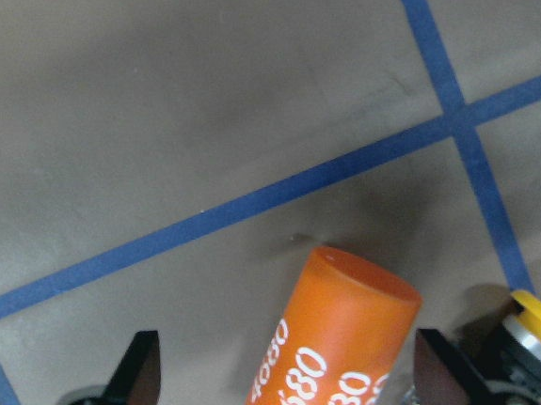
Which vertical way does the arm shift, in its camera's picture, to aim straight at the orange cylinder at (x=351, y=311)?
Up.
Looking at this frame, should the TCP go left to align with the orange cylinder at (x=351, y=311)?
No.
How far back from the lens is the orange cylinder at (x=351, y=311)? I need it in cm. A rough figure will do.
15 centimetres.
